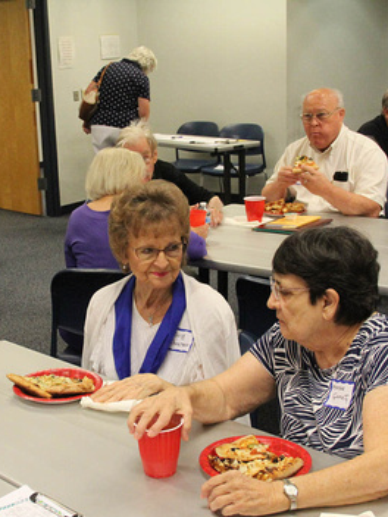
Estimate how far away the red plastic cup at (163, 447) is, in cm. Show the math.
Edge pixels: (174, 415), (167, 478)
Real span ≈ 13.6 cm
Span in the image = sqrt((174 - 167)^2 + (478 - 415)^2) = 63 px
Focal length ≈ 750 px
Depth = focal length * real span / span in the image = 750 * 13.6 / 63 = 161.9 cm
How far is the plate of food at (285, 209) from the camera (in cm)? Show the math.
Edge pixels: (264, 210), (305, 205)
Real span ≈ 23.6 cm
Span in the image = sqrt((305 - 264)^2 + (210 - 205)^2) = 41 px
Depth = focal length * real span / span in the image = 750 * 23.6 / 41 = 431.7 cm
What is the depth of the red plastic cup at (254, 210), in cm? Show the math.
Edge pixels: (255, 195), (255, 222)
Real span ≈ 14.3 cm
Span in the image = 222 - 195 = 27 px
Depth = focal length * real span / span in the image = 750 * 14.3 / 27 = 397.2 cm
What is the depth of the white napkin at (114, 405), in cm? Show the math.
Edge pixels: (80, 398), (139, 403)
Real span ≈ 15.1 cm
Span in the image = sqrt((139 - 80)^2 + (403 - 398)^2) = 59 px
Depth = focal length * real span / span in the image = 750 * 15.1 / 59 = 191.9 cm
